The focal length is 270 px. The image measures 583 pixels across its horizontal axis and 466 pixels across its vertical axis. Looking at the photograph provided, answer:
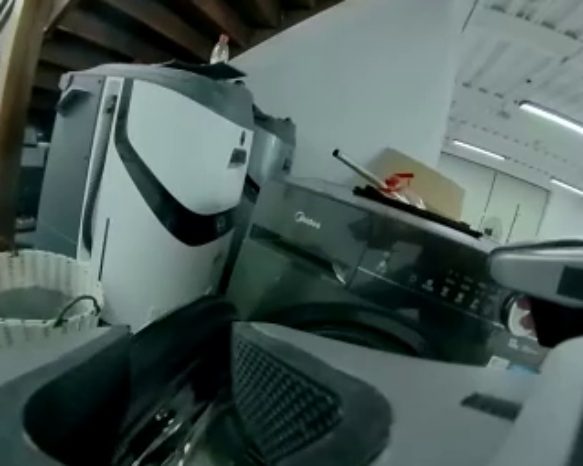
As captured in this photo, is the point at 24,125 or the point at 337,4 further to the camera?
the point at 337,4

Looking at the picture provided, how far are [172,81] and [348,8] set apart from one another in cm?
160.5

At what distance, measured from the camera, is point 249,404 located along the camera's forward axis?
103mm

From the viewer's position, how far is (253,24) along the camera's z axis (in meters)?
1.63

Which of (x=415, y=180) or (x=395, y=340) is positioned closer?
(x=395, y=340)

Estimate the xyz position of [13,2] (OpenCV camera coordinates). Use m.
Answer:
(-1.488, -1.369, 0.697)

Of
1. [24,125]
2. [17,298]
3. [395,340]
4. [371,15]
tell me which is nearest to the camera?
[395,340]

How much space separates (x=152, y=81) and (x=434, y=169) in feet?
5.59

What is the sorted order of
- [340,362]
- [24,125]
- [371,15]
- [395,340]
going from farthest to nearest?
[371,15], [24,125], [395,340], [340,362]

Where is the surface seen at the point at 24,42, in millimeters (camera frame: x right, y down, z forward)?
(-1150, -885, 668)

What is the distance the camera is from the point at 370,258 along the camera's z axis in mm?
474

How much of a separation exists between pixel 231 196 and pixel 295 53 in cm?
136.2

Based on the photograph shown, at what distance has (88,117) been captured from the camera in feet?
2.04

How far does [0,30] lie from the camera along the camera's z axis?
2.596 ft

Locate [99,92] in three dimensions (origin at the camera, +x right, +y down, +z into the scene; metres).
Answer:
(-0.537, -0.417, 0.603)

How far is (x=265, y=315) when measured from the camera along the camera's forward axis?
53.9cm

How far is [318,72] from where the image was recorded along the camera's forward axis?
5.647ft

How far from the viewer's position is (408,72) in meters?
1.65

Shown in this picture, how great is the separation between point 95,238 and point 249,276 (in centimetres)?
51.0

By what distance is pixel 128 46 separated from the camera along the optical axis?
1222mm

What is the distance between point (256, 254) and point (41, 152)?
64.33 inches

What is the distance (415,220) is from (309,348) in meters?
0.47
